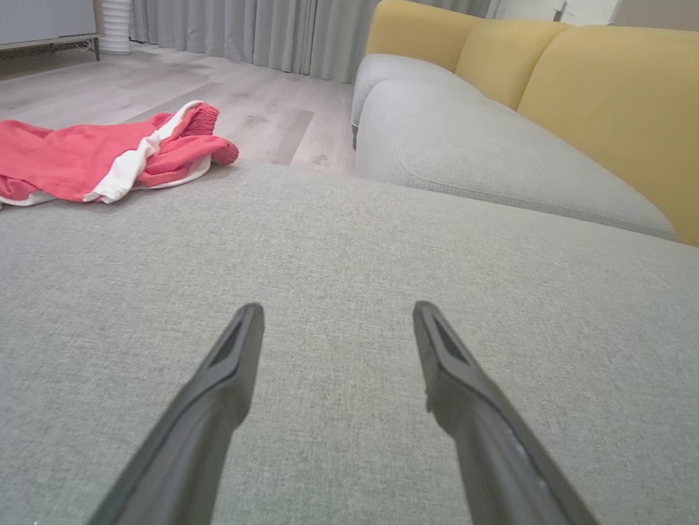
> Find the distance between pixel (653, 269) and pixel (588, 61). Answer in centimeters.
approximately 110 cm
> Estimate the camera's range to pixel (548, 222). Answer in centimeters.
approximately 44 cm
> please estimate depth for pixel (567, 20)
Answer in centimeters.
approximately 197 cm
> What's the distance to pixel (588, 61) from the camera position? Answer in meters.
approximately 1.18 m
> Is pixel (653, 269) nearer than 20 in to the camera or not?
yes
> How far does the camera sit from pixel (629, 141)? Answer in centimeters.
approximately 94 cm
